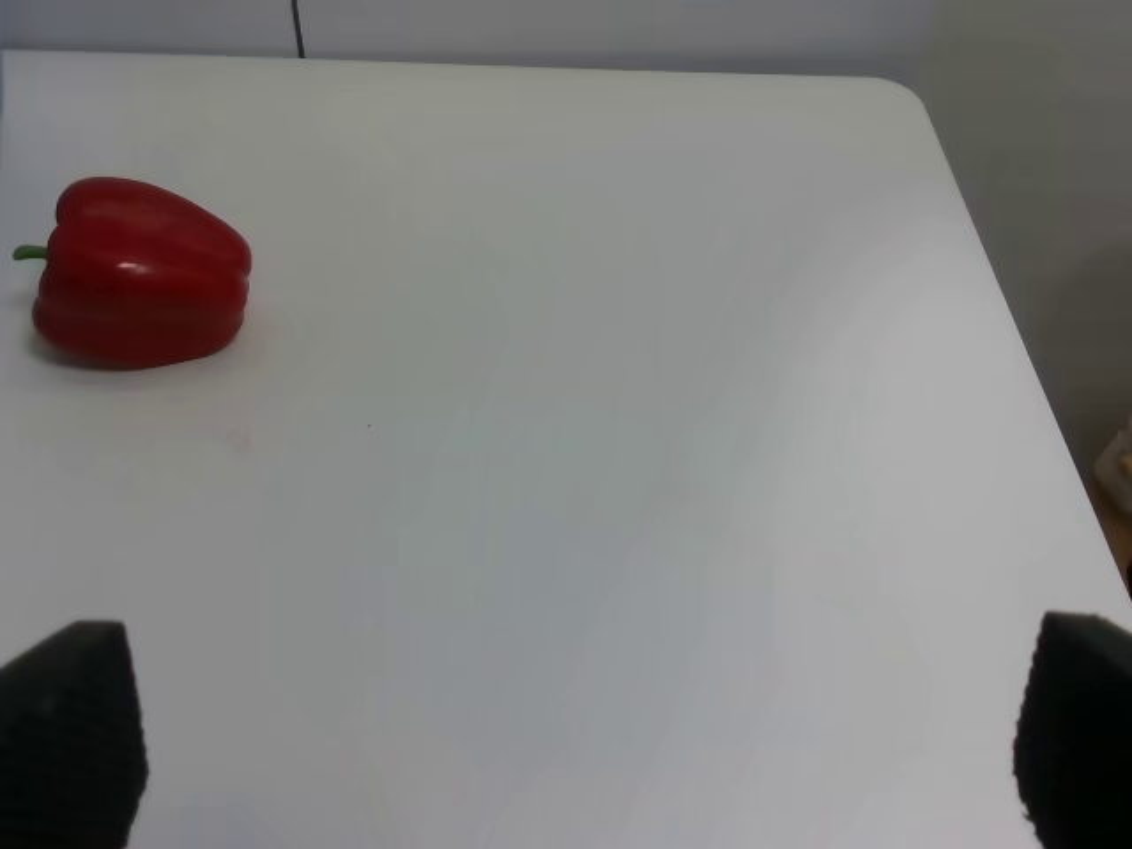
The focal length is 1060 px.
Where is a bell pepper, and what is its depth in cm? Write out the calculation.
Location: (144, 283)
Opposite edges: (115, 366), (145, 185)
Span in the image = √((145 - 115)² + (366 - 185)²) = 183 px
True span ≈ 8.2 cm
Depth = focal length · true span / span in the image = 1060 · 8.2 / 183 = 47.5 cm
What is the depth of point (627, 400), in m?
0.506
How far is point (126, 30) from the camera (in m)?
0.645
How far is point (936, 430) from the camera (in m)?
0.505
